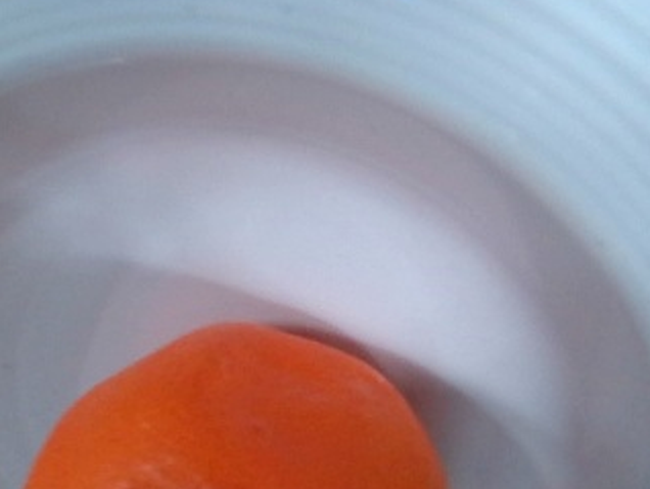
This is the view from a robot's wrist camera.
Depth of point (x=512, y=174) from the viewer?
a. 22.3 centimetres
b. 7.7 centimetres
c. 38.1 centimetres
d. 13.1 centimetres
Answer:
d. 13.1 centimetres
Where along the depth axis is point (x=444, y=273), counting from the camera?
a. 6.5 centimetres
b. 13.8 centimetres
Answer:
b. 13.8 centimetres
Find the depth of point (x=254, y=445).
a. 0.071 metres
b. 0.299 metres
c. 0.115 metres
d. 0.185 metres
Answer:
c. 0.115 metres
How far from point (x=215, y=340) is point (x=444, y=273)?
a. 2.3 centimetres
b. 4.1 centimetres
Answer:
b. 4.1 centimetres
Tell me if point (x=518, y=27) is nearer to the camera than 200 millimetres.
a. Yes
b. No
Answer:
a. Yes
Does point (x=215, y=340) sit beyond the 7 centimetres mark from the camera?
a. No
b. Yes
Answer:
b. Yes
